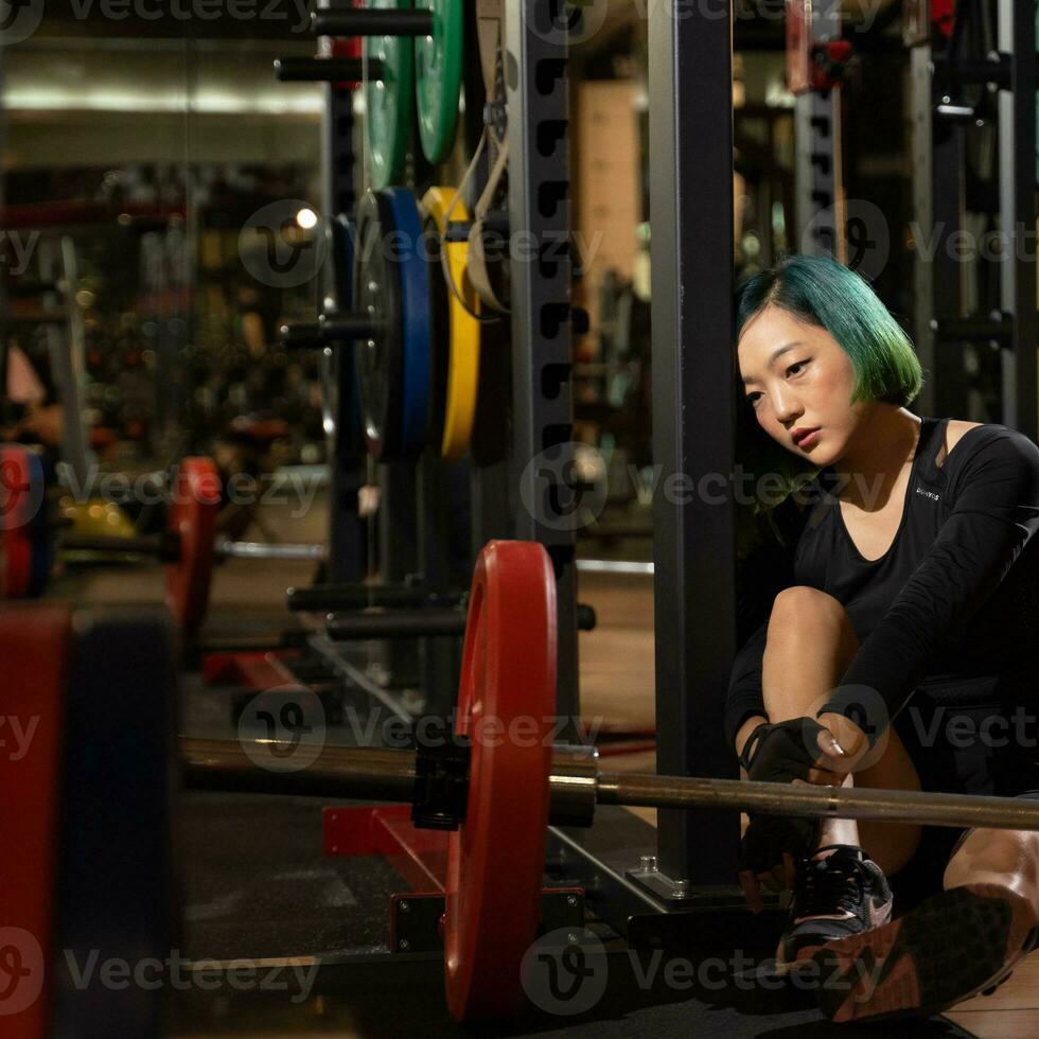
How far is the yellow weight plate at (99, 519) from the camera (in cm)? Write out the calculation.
Edge pixels: (60, 516), (134, 521)
True size ≈ 25.9 cm
Apparent size = √((134 − 60)² + (521 − 516)²) = 74 px
Focal length ≈ 1630 px
Distance from the camera = focal length × true size ÷ apparent size = 1630 × 25.9 ÷ 74 = 570.5 cm
